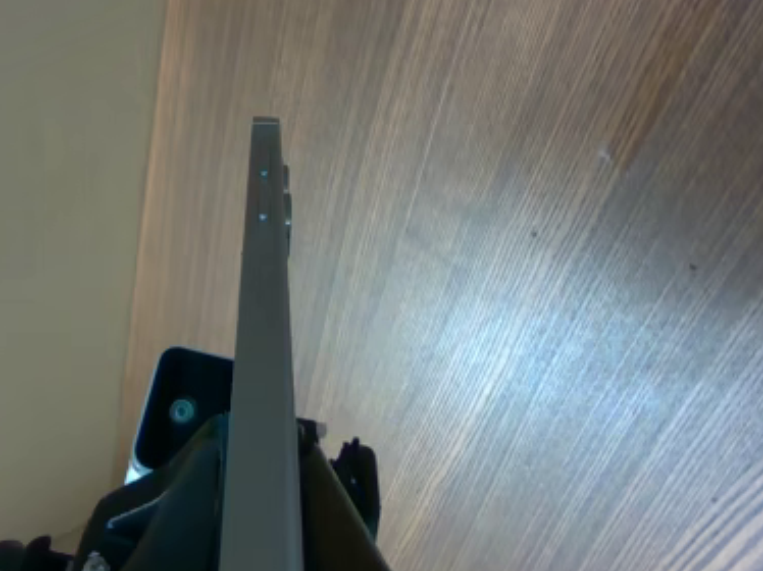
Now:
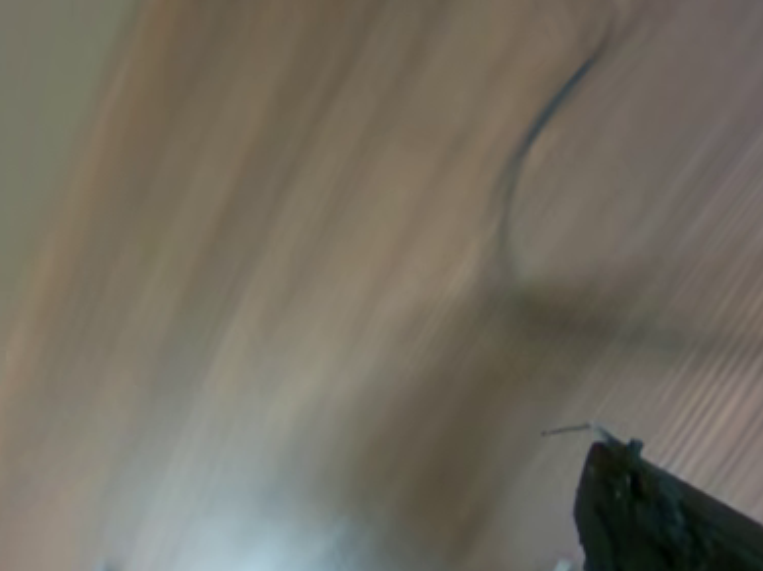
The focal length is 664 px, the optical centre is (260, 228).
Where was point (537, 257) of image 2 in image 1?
out of view
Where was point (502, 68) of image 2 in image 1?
out of view
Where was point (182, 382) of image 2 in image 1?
[394, 14]
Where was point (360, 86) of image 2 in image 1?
out of view
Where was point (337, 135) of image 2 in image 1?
out of view
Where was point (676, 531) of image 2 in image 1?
on the gripper
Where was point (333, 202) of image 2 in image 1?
out of view
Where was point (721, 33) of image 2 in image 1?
out of view
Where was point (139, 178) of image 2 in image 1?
out of view
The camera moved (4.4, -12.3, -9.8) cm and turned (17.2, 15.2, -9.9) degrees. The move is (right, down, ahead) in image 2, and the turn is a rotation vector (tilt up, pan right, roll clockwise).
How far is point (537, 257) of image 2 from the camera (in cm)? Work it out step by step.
In image 1: out of view, so can't triangulate
Depth by eye ≈ 40.5 cm
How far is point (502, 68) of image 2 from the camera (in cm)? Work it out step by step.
In image 1: out of view, so can't triangulate
Depth by eye ≈ 42.9 cm
